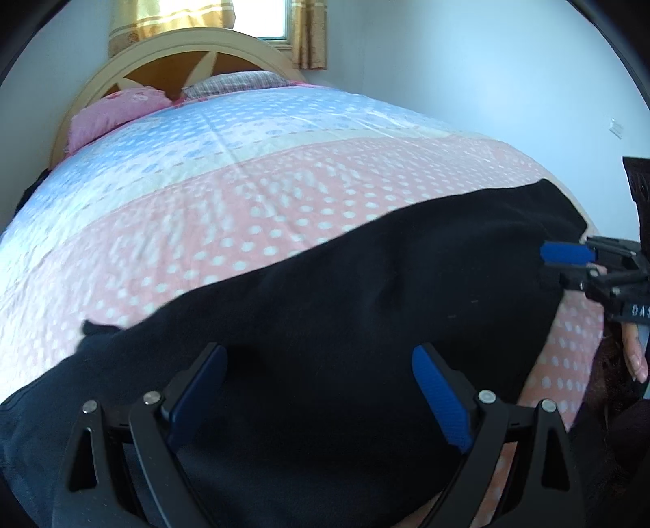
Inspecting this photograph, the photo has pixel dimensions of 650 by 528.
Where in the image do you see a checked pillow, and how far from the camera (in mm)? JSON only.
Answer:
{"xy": [240, 83], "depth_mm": 1038}

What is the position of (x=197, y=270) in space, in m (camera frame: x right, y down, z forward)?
(-0.090, -0.005, 0.171)

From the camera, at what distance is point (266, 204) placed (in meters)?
0.225

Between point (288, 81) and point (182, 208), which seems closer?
point (182, 208)

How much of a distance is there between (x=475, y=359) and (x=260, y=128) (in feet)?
1.626

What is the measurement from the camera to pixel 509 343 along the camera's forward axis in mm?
115

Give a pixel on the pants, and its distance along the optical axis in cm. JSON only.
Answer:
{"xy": [345, 284], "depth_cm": 14.4}

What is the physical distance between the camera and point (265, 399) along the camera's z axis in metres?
0.102

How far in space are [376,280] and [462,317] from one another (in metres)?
0.058

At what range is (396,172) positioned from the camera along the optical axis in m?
0.273

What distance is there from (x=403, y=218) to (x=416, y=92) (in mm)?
1943

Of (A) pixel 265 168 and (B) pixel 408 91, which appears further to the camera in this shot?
(B) pixel 408 91

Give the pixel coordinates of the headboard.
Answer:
(191, 49)

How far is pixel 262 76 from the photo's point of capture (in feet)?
3.572

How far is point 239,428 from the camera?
9.3 centimetres

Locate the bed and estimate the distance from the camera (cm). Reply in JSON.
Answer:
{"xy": [244, 195], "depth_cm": 23.8}

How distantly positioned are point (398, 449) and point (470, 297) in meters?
0.101

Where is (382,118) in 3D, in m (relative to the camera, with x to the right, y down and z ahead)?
(0.168, -0.411, 0.532)

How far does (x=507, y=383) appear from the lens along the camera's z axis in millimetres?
101

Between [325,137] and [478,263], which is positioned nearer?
[478,263]

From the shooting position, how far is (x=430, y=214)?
0.591ft

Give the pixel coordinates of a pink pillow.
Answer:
(118, 110)
